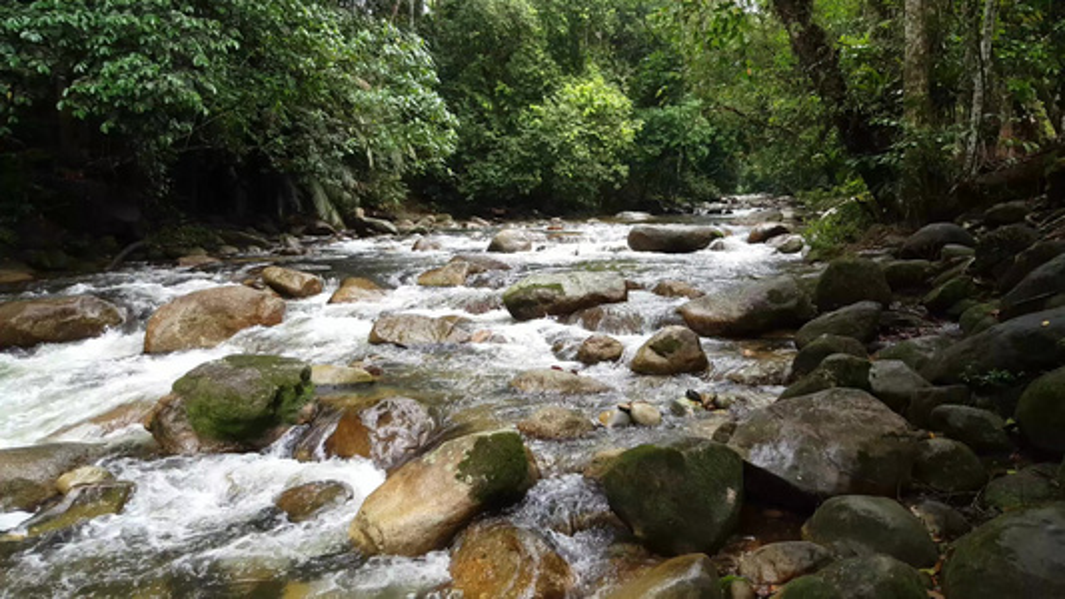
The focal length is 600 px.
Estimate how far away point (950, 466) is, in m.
2.992
